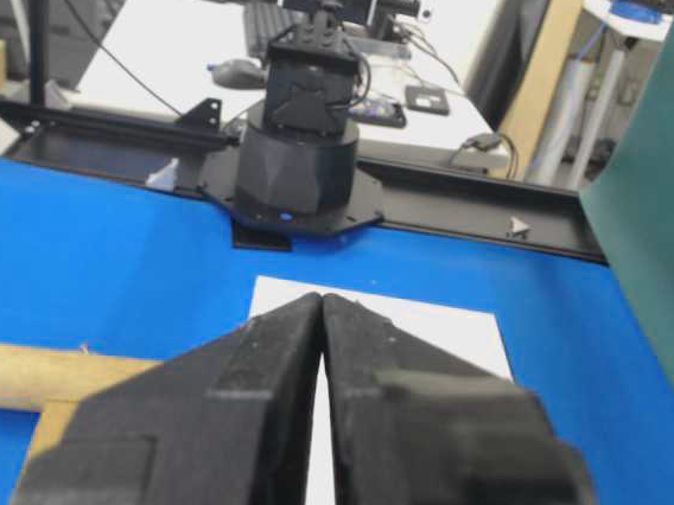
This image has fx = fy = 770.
the spot at column 220, row 37 observed depth	139.5 centimetres
the spot at column 636, row 328 observed depth	71.6 centimetres
the spot at column 99, row 364 observed depth	49.9 centimetres
the spot at column 148, row 267 observed depth	66.5 centimetres
the spot at column 653, row 134 observed depth	71.9 centimetres
